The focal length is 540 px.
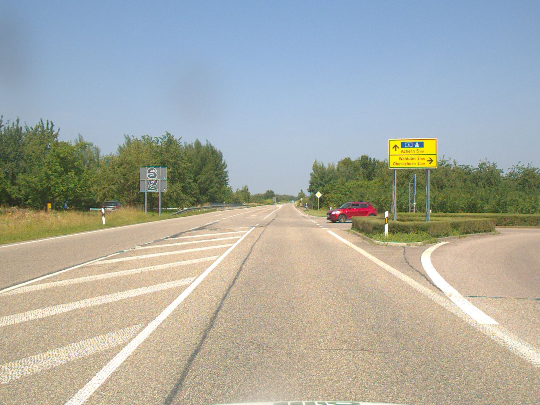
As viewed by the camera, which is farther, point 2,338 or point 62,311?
point 62,311

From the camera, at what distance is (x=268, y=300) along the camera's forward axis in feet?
27.8

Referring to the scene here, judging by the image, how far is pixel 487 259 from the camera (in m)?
14.9

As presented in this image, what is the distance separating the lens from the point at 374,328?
262 inches

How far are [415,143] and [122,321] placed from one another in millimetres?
20313

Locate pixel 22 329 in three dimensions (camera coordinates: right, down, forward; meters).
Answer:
(-2.91, 1.42, 6.51)

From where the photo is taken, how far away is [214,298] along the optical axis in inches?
338

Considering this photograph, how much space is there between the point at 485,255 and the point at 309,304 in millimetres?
9728

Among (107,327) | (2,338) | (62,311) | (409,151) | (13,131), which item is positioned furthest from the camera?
(13,131)

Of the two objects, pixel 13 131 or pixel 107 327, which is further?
pixel 13 131

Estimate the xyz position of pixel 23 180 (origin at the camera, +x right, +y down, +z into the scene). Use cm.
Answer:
(-1946, -170, 4370)

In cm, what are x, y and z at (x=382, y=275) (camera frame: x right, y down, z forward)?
(238, 147, 1145)

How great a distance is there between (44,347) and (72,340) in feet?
1.07

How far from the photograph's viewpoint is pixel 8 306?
26.4 feet

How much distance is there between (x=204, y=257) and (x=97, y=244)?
19.9ft

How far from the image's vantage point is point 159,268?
487 inches

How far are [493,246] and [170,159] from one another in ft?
185

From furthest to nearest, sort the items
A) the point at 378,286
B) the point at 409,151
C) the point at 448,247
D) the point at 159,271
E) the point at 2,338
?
the point at 409,151 > the point at 448,247 > the point at 159,271 > the point at 378,286 > the point at 2,338

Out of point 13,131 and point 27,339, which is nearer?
point 27,339

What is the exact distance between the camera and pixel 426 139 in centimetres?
2501

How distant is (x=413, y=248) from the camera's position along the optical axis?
18.1m

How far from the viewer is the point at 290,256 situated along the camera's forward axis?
49.8 feet

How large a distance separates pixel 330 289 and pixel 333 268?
2.90 meters
